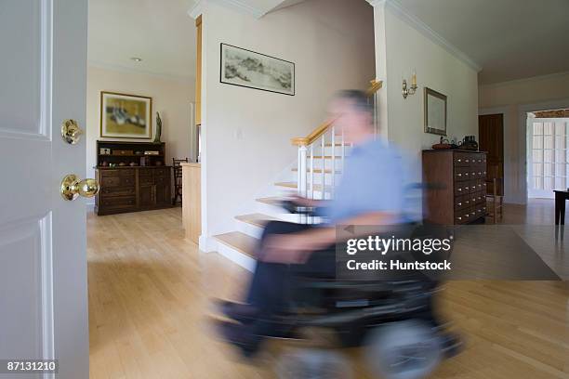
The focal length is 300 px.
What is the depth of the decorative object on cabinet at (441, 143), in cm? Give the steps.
Edge pixels: (431, 145), (454, 145)
Actual size ≈ 29.2 cm
Apparent size = 454 − 431 = 23 px
Distance = focal length × actual size / apparent size = 300 × 29.2 / 23 = 380.9 cm
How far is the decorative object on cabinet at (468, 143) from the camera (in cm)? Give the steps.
Edge pixels: (459, 145), (478, 145)
Actual size ≈ 29.2 cm
Apparent size = 478 − 459 = 19 px
Distance = focal length × actual size / apparent size = 300 × 29.2 / 19 = 461.1 cm
